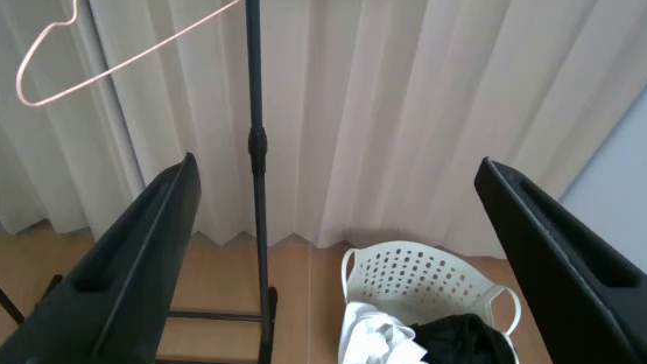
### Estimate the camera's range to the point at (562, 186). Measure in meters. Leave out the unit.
1.262

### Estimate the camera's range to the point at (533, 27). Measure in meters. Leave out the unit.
0.922

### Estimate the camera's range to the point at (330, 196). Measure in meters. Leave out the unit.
1.269

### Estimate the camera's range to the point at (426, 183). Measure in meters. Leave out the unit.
1.275

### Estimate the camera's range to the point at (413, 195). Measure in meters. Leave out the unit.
1.315

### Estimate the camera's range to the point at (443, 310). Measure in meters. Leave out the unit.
1.239

